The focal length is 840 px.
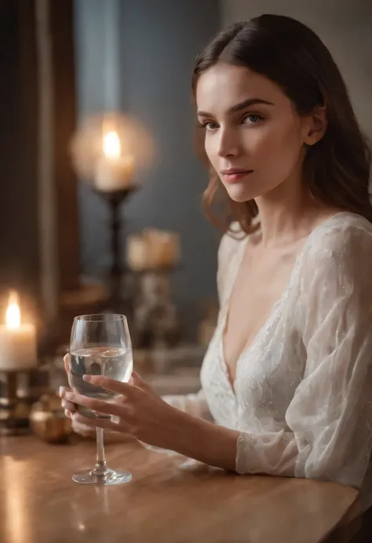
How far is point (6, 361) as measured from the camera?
172 cm

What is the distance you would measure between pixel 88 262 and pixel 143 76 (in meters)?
0.97

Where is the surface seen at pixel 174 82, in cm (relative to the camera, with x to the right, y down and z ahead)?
(-6, -93, 412)

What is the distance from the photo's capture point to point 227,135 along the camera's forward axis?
5.03 feet

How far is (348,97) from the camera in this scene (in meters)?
1.67

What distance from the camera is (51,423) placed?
1619 millimetres

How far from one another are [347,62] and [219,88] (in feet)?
6.24

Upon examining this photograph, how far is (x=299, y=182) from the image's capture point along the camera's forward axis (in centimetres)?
169

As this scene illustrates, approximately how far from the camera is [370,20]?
3.30 meters

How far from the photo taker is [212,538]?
1103 millimetres

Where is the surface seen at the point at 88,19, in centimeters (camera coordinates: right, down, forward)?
(-50, -130, 434)

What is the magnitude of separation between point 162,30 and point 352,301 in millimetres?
2979

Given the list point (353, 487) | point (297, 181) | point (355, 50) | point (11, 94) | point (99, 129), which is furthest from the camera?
point (99, 129)

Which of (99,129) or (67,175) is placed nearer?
(67,175)

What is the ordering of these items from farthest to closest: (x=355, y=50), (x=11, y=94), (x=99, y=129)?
1. (x=99, y=129)
2. (x=355, y=50)
3. (x=11, y=94)

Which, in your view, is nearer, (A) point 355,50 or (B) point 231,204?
(B) point 231,204

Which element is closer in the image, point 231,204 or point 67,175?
point 231,204

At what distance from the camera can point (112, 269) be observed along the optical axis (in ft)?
10.1

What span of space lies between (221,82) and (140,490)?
2.43 ft

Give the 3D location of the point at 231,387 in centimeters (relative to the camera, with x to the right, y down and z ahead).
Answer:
(9, 23, 168)

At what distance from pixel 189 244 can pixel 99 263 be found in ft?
1.54

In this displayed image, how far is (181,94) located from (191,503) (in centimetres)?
311

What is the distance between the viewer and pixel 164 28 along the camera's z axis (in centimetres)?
409
